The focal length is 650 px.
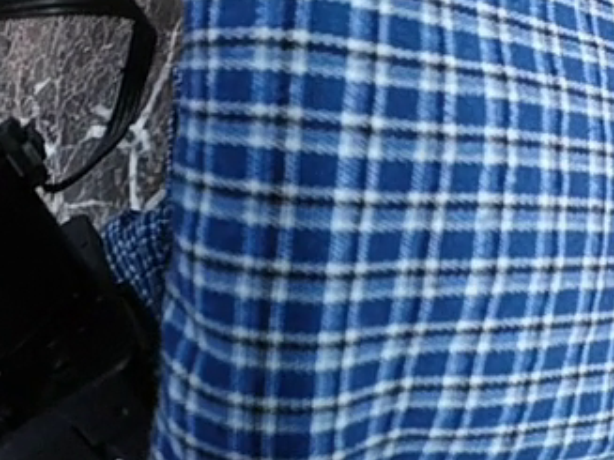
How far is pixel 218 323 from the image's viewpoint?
0.239ft

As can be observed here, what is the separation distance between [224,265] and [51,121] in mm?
210

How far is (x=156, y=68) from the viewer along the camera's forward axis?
0.777 feet

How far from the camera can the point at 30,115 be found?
0.845ft

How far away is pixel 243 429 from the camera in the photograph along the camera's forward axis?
7.4 cm

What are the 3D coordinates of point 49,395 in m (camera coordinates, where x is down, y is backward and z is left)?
(0.032, -0.117, 0.051)

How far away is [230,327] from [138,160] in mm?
175

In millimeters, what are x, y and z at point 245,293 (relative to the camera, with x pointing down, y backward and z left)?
(7, -73, 7)

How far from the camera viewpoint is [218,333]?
0.073 metres

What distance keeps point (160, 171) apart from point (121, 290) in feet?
0.287

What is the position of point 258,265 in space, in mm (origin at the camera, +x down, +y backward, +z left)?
(4, -73, 6)

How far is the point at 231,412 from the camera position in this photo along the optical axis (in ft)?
0.242

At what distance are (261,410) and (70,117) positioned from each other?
20.8cm

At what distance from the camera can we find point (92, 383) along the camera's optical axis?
11.6 centimetres

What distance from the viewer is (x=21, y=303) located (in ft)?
0.428

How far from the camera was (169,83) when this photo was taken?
0.234m
